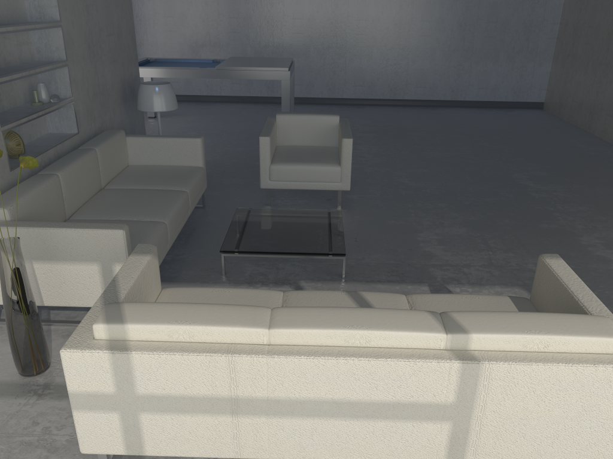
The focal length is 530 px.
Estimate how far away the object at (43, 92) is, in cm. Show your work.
Endpoints: (41, 82), (45, 103)
Actual size: about 14.3 cm
Size in the image = sqrt((45 - 41)^2 + (103 - 82)^2) = 21 px
Distance from the camera = focal length * actual size / size in the image = 530 * 14.3 / 21 = 360.9 cm
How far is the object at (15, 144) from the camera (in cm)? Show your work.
Endpoints: (10, 130), (17, 158)
Actual size: about 17.8 cm
Size in the image = sqrt((17 - 10)^2 + (158 - 130)^2) = 29 px
Distance from the camera = focal length * actual size / size in the image = 530 * 17.8 / 29 = 325.3 cm
